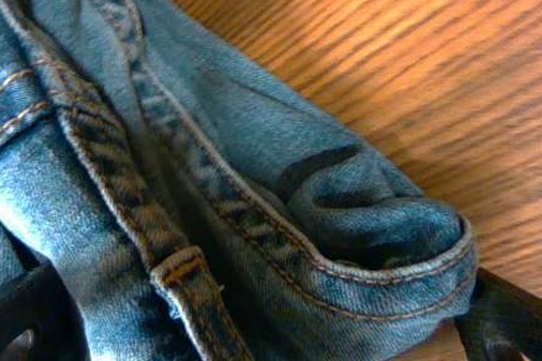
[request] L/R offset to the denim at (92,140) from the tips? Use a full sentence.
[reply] Compared with the fingertips, the denim at (92,140) sits off to the side by 3.7 centimeters left.
